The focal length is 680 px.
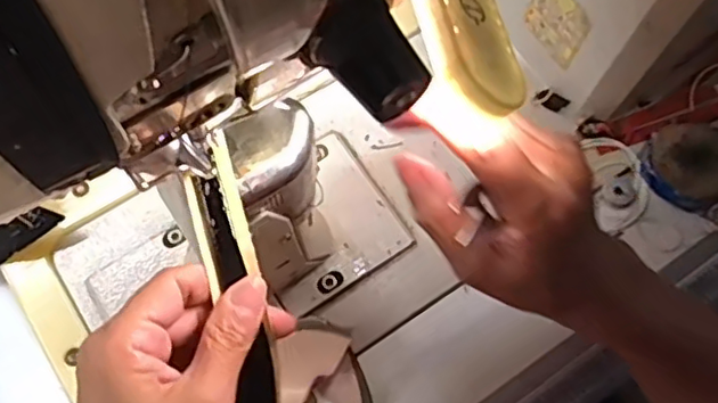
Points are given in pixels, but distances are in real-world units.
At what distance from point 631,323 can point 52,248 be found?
0.36 m

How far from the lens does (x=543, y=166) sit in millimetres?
260

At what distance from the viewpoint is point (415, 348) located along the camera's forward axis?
0.44m

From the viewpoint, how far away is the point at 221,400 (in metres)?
0.26

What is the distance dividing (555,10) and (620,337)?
23.4 cm

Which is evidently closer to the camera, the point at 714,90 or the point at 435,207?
the point at 435,207

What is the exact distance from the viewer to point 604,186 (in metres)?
0.48

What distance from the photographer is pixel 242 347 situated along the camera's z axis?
0.27m

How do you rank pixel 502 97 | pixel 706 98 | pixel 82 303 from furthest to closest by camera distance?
1. pixel 706 98
2. pixel 82 303
3. pixel 502 97

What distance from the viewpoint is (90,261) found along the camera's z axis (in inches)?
17.90

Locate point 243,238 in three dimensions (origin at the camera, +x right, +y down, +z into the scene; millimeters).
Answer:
(-49, 16, 291)

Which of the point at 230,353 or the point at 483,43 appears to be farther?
the point at 230,353

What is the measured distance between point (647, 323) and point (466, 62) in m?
0.17

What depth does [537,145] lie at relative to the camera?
0.878ft

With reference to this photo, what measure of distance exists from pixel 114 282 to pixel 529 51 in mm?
332

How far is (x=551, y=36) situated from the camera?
18.61 inches

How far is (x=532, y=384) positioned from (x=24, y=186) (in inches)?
13.69

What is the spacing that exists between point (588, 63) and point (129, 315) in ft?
1.10

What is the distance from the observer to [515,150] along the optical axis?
25.0cm

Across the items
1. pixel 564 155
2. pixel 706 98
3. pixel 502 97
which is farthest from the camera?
pixel 706 98

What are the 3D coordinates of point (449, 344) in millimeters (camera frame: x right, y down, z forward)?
(58, 92, 442)

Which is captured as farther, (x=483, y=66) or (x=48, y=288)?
(x=48, y=288)

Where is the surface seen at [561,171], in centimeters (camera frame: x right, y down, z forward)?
(7.7, -1.1, 26.0)
